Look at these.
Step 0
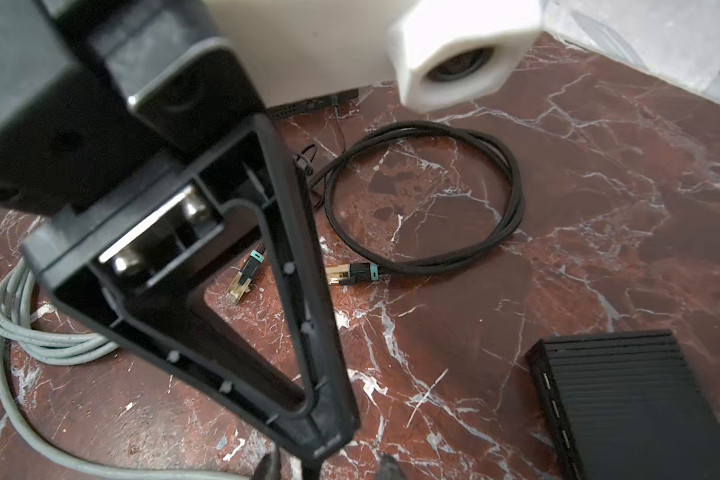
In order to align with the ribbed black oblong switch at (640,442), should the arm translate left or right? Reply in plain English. Looks like right.
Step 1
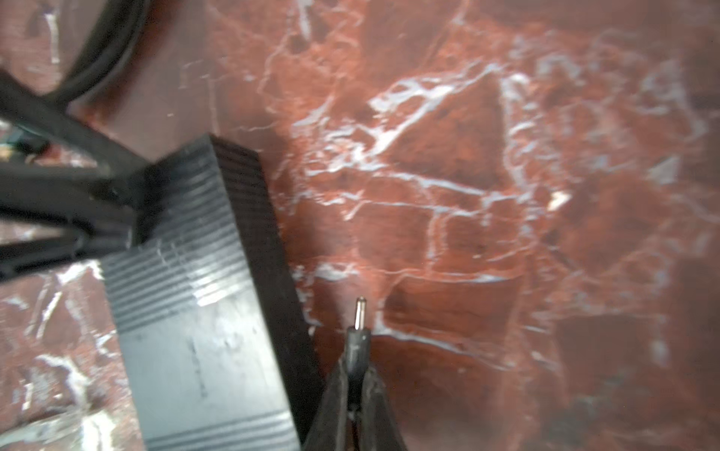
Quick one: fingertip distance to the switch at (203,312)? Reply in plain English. Around 5.5 cm, I'd say.
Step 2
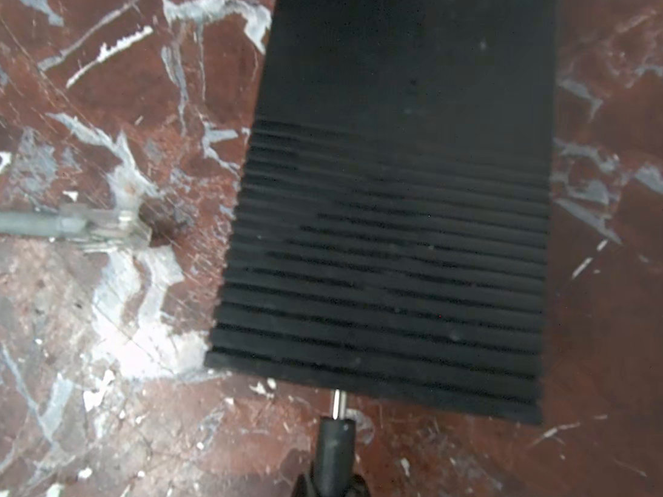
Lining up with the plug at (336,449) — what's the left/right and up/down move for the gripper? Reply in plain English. Needs 0.3 cm to the right and 1.8 cm up to point at the plug at (336,449).
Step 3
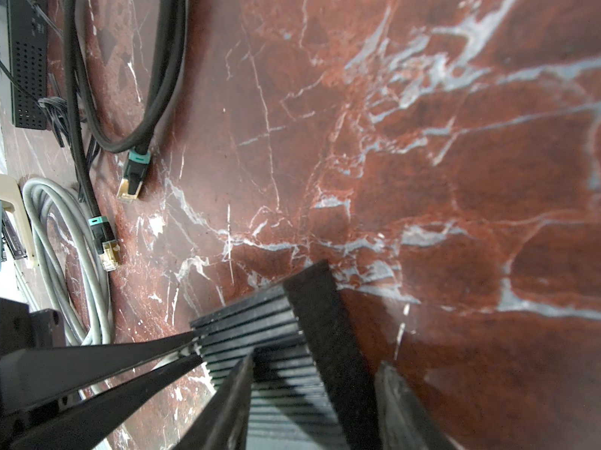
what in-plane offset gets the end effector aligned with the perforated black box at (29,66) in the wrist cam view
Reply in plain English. Correction is 28.1 cm to the left and 10.8 cm up.
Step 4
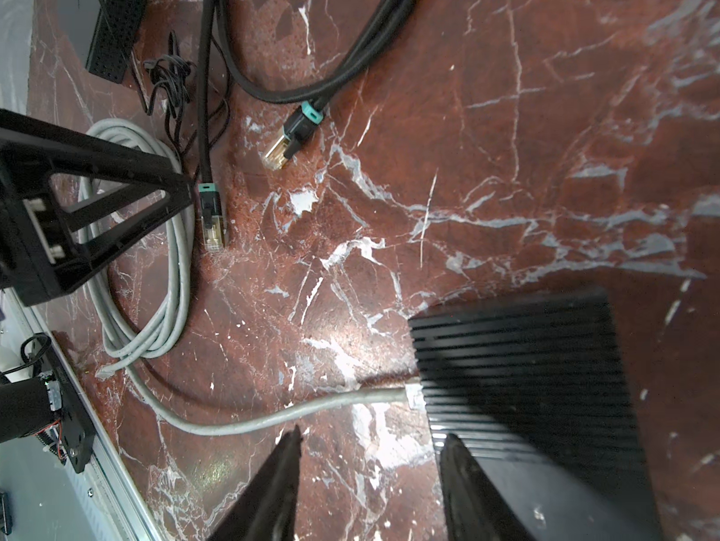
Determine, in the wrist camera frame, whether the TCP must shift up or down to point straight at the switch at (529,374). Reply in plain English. The answer is up.
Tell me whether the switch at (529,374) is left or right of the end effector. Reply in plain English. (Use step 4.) Looks like right.
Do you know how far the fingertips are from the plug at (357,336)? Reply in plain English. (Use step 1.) 2.2 cm from the fingertips.
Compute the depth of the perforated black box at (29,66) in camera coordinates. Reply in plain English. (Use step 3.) It's 25.7 cm away.
